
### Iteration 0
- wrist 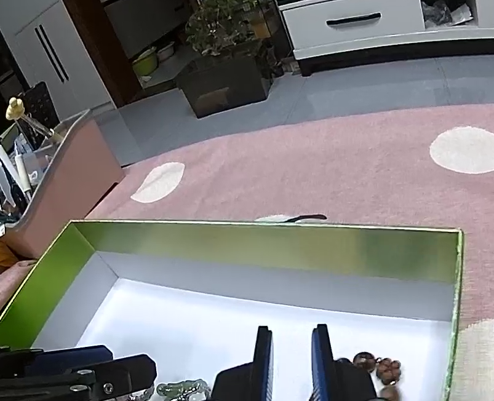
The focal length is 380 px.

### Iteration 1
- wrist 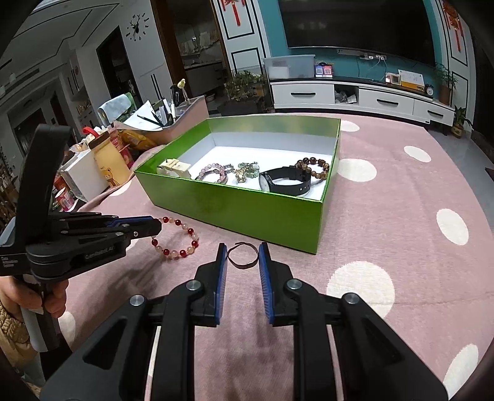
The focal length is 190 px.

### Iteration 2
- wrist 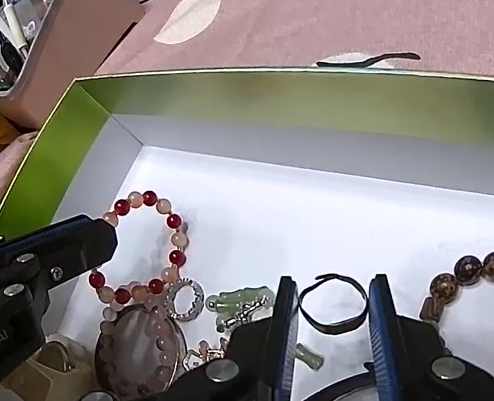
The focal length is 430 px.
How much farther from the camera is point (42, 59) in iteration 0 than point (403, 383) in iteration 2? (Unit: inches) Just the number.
94.5
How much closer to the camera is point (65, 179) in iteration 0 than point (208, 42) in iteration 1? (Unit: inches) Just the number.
98.9
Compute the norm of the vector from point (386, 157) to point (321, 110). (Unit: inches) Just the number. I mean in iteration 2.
1.4
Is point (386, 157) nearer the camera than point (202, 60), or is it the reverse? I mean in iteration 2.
point (386, 157)
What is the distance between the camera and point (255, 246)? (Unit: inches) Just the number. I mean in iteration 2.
8.1
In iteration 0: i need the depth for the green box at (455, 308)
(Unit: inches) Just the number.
4.4
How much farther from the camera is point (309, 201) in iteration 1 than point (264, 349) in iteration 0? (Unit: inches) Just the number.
1.4
